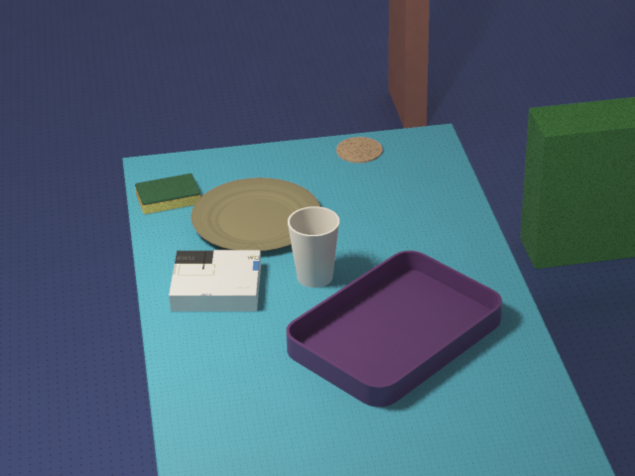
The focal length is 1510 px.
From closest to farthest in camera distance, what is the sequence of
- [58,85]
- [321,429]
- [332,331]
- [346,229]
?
[321,429], [332,331], [346,229], [58,85]

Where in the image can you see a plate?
[250, 213]

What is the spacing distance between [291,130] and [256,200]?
1766 mm

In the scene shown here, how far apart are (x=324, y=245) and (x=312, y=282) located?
0.080m

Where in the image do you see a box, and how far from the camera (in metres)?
(215, 281), 2.456 metres

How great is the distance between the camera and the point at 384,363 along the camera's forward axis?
232.6 cm

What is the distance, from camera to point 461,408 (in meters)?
2.243

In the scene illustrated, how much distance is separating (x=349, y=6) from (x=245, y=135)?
0.882m

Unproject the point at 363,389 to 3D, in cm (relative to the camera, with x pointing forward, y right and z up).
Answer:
(224.0, 6.8, -22.4)

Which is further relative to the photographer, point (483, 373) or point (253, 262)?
point (253, 262)

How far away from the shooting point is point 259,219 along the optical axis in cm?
265.0

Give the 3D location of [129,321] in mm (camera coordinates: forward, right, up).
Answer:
(3722, -463, -206)

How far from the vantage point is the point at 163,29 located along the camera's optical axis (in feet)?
16.372

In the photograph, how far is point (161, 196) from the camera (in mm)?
2676

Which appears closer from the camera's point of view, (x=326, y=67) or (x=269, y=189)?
(x=269, y=189)

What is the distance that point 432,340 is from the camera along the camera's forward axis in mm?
2368

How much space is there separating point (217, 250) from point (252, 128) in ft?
6.448

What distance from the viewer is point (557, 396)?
7.414 ft

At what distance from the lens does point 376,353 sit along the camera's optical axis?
234.5cm
